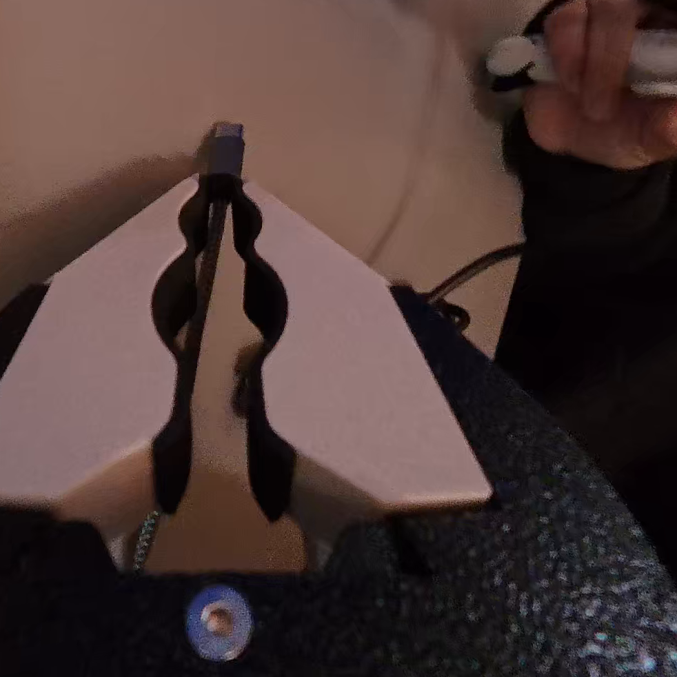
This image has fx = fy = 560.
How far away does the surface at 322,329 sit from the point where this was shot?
9.0 centimeters.
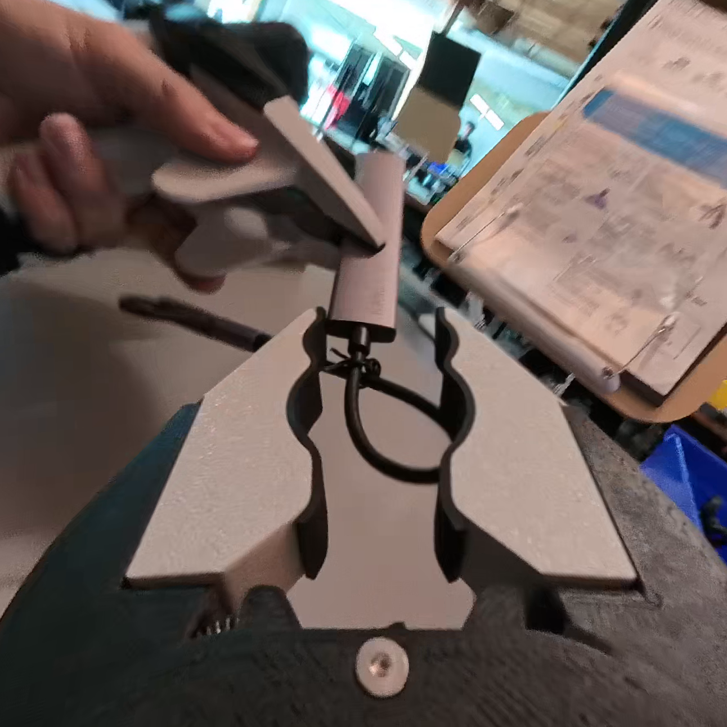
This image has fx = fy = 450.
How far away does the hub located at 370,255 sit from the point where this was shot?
15.8 centimeters.
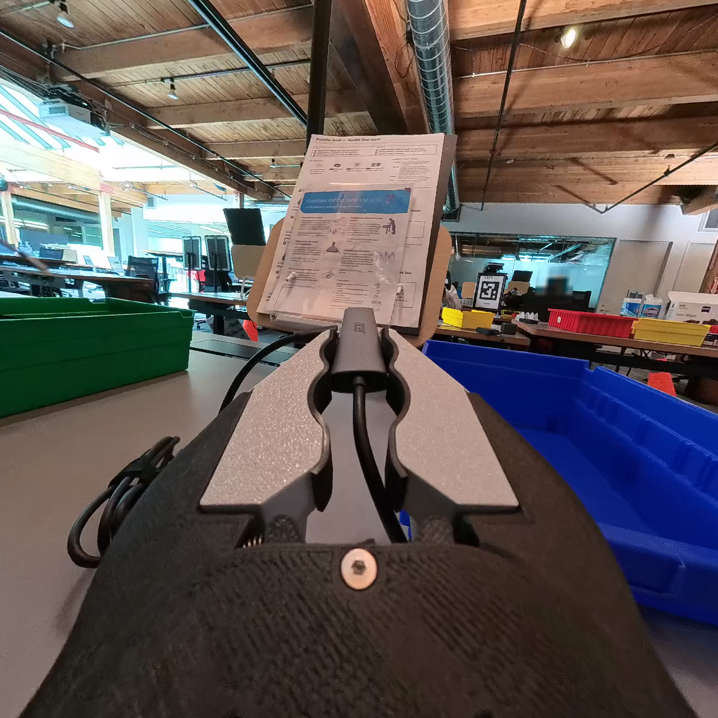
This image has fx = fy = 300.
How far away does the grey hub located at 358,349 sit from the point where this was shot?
12.4 centimeters.
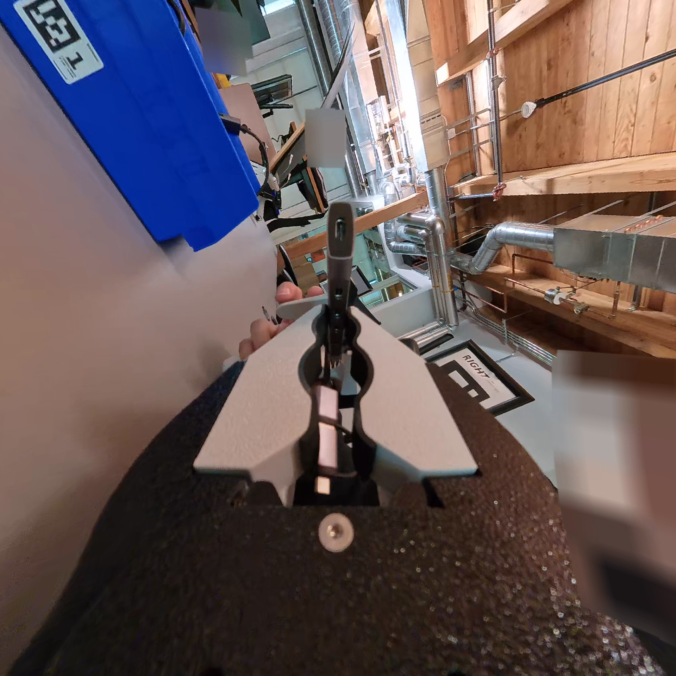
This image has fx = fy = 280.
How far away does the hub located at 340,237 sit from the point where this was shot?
8.8 centimeters.
